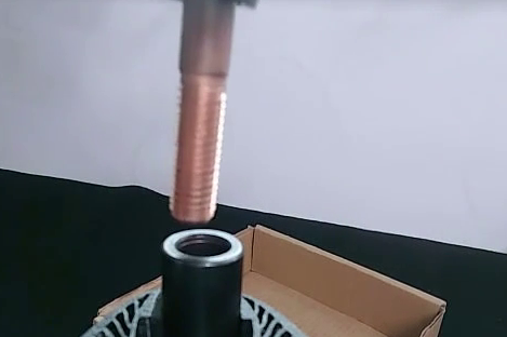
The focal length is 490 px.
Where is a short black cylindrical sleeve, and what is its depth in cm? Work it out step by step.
Pixel: (201, 283)
Opposite edges: (162, 312), (239, 312)
Apparent span = 239 - 162 = 77 px
Real span: about 1.9 cm
Distance from the camera = focal length * real span / apparent span = 490 * 1.9 / 77 = 12.1 cm
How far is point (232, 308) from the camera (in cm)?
11.9
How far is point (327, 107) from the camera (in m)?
0.442
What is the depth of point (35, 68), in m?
0.549
